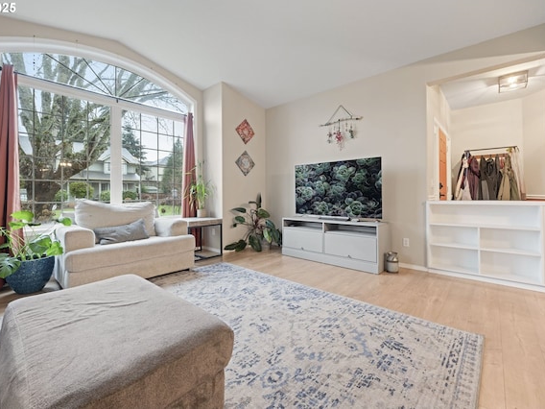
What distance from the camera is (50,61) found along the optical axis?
333 centimetres

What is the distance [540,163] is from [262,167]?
4.62 m

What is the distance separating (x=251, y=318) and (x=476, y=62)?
11.7 ft

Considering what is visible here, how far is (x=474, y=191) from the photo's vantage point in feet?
14.2

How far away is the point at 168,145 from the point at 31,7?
2095 millimetres

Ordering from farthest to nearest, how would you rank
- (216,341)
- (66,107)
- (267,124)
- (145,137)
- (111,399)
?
1. (267,124)
2. (145,137)
3. (66,107)
4. (216,341)
5. (111,399)

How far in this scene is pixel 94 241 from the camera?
277 cm

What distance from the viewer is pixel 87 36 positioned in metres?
3.47

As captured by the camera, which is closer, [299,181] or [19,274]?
[19,274]

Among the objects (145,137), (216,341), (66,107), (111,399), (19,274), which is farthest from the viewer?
(145,137)

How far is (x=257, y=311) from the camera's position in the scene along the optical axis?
2.17 m

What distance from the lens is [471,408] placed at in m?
1.16

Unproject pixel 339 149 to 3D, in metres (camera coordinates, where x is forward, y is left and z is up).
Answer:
(4.00, -1.04, 0.86)

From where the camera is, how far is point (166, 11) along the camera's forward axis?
3.02 meters

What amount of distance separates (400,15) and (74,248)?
398cm

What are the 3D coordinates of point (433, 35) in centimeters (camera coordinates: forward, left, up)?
(277, -175, 184)

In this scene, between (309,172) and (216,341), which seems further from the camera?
(309,172)

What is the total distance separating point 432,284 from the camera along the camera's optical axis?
9.03 feet

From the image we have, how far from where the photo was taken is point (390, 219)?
3.50m

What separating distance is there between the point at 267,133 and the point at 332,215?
88.4 inches

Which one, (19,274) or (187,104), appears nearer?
(19,274)

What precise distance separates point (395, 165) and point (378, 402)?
291 centimetres

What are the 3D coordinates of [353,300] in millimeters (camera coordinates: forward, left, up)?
(2378, -754, -882)
